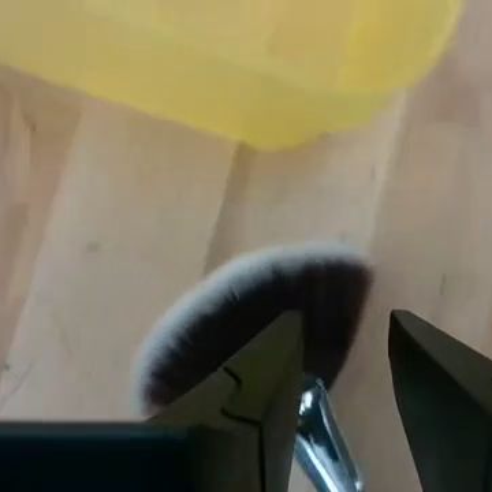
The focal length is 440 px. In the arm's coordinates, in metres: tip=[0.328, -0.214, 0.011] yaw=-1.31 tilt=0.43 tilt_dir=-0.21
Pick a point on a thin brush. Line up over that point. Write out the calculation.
Thin brush: at (306, 278)
Spot straight below the gripper: (330, 318)
Error right in the image: about -0.007 m
Error up in the image: about 0.011 m
Image right, in the arm's axes = (cos(yaw), sin(yaw)) = (cos(-1.31), sin(-1.31)) = (0.258, -0.966)
Image up, in the arm's axes = (-sin(yaw), cos(yaw)) = (0.966, 0.258)
Move = error right * image right + error up * image up = -0.007 * (0.258, -0.966) + 0.011 * (0.966, 0.258) = (0.009, 0.010) m
Target = tip + move = (0.328, -0.214) + (0.009, 0.010) = (0.337, -0.204) m
Length of the move = sqrt(0.009^2 + 0.010^2) = 0.013 m
Lined up before moving (within 0.02 m)? 0.013 < 0.02, so yes
